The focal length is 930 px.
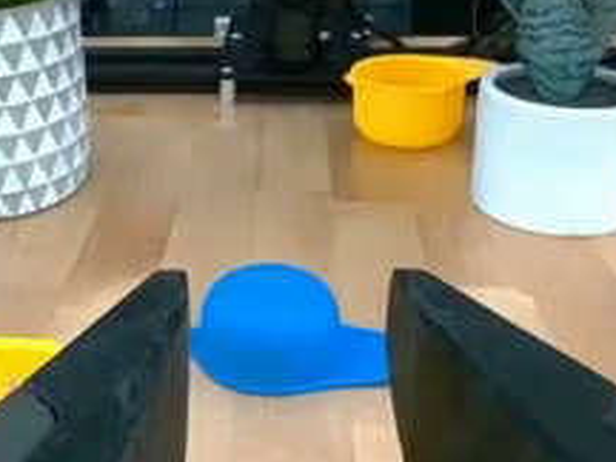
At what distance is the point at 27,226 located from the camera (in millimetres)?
536

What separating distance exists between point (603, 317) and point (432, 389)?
15.51 inches

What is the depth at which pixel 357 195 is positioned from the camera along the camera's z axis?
0.587 metres

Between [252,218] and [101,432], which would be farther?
[252,218]

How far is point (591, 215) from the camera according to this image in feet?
1.737

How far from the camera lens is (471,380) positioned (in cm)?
8.3

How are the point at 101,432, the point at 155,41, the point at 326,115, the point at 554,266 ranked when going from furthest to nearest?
the point at 155,41 → the point at 326,115 → the point at 554,266 → the point at 101,432

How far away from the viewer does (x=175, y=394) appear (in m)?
0.088

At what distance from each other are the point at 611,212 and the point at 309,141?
0.721 feet

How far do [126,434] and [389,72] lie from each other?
63.7cm

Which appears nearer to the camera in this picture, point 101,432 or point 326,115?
point 101,432

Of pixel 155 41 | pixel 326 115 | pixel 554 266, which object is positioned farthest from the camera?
pixel 155 41

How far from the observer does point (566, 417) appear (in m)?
0.074

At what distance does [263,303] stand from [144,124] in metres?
0.335

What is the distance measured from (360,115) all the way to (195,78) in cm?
17.3

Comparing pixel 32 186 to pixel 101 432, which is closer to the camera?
pixel 101 432

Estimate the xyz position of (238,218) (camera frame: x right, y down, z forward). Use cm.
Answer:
(-4.3, -0.8, 55.3)

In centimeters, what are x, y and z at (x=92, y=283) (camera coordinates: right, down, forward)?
(-11.3, 2.7, 47.7)

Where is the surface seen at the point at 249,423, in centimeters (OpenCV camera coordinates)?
(-2.5, 7.7, 38.1)

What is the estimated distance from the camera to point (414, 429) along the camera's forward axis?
0.320ft

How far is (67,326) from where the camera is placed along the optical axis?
0.441 m

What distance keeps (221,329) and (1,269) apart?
0.156 metres

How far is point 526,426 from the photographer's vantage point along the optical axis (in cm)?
7.4
